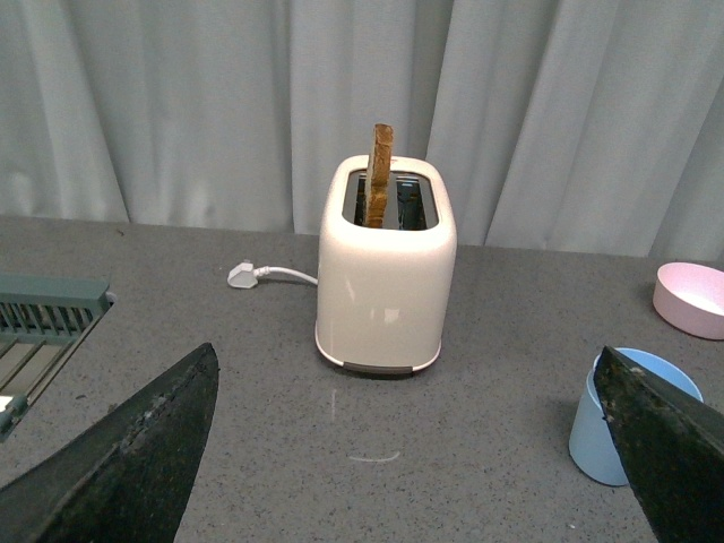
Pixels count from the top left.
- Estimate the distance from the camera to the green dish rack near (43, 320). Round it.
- 58 cm
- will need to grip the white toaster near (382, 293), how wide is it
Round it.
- 12 cm
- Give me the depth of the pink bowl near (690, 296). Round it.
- 62 cm
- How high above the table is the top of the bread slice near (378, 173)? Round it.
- 24 cm
